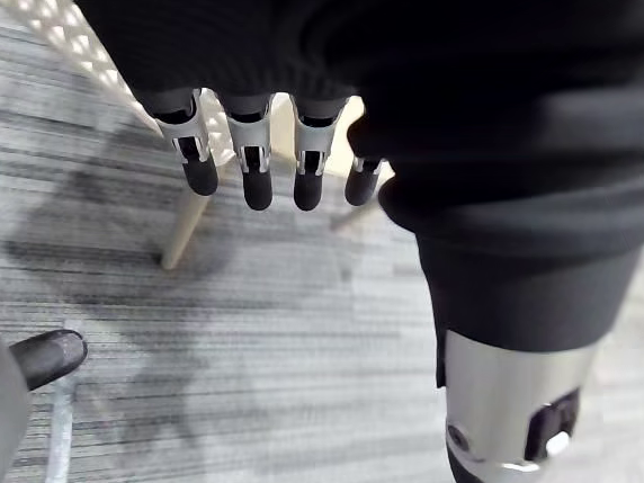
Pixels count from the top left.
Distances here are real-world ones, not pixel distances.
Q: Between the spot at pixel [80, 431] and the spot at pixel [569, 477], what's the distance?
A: About 1007 mm.
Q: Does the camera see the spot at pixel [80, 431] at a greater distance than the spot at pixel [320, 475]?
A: No.
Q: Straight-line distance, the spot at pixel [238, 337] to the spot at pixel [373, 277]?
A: About 278 mm.
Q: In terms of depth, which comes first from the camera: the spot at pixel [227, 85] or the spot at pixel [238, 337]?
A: The spot at pixel [227, 85].
